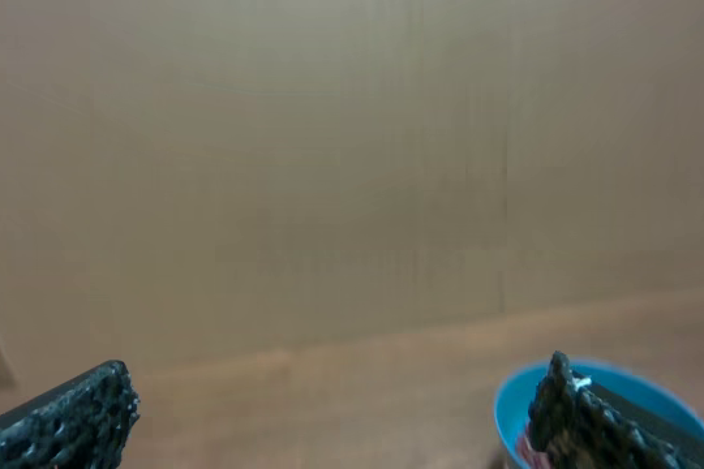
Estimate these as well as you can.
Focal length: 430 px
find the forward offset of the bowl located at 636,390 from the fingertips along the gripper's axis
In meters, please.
0.231
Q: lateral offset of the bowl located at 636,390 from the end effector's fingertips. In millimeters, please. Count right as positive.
+287
